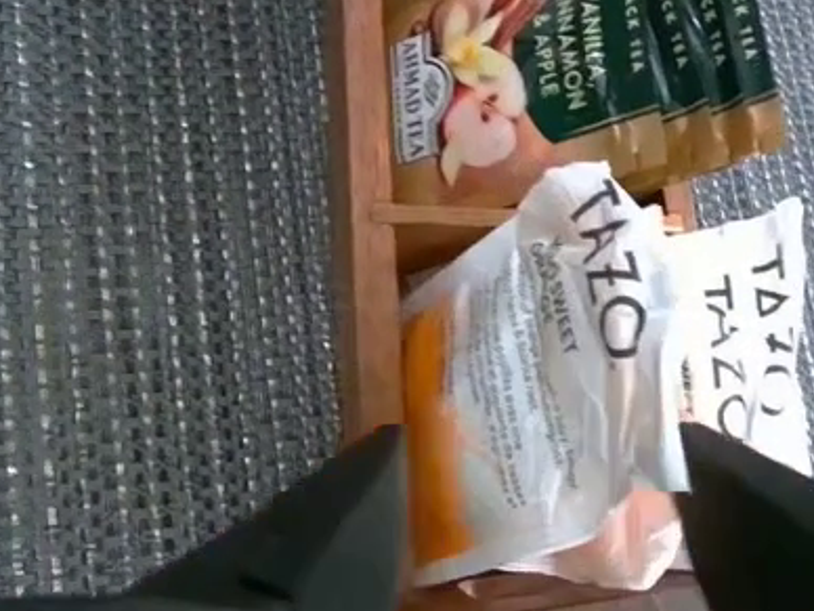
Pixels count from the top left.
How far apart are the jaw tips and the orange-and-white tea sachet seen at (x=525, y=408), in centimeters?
It's 1.1 cm.

